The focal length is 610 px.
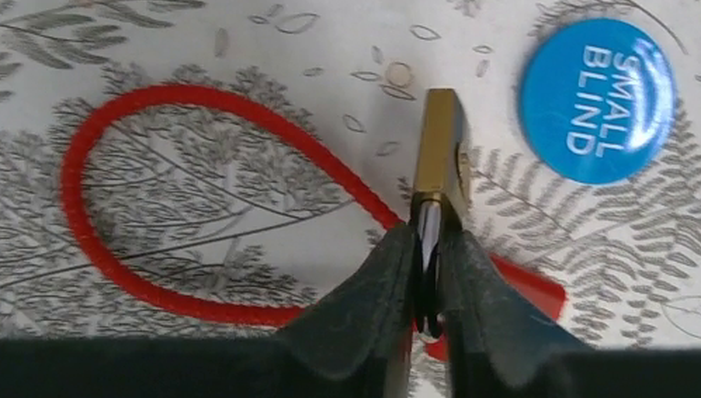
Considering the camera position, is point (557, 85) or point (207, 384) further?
point (557, 85)

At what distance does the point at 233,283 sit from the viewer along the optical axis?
0.18 m

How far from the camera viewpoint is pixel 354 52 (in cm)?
17.1

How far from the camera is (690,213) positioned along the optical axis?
18.5 cm

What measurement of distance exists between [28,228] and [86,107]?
0.118 feet

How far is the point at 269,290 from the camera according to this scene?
0.18 metres

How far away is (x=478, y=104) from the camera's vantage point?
0.575ft

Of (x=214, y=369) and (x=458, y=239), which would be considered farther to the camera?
(x=458, y=239)

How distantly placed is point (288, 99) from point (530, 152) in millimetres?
73

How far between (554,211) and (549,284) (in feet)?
0.08

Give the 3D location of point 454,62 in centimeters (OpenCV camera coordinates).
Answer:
(3.1, -4.0, 17.3)

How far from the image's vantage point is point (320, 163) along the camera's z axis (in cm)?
17.2

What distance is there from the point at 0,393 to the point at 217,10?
0.480ft

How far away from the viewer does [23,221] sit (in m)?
0.17

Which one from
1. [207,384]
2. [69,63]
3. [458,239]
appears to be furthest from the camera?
[69,63]

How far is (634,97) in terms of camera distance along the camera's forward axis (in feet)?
0.56

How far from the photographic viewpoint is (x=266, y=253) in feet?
0.59

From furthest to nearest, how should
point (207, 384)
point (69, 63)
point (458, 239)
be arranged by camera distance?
point (69, 63)
point (458, 239)
point (207, 384)

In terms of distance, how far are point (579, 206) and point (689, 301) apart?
0.05 meters

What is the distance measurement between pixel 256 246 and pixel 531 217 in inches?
3.26

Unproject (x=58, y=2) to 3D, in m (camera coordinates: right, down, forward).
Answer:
(-0.075, -0.051, 0.166)

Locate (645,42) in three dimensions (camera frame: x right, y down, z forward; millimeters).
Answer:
(89, -47, 170)
